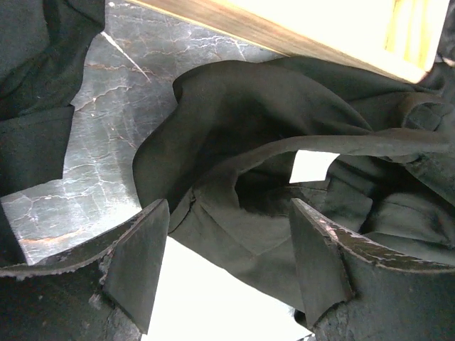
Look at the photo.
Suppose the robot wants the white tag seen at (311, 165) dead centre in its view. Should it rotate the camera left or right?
Right
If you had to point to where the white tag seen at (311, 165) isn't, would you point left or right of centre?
Left
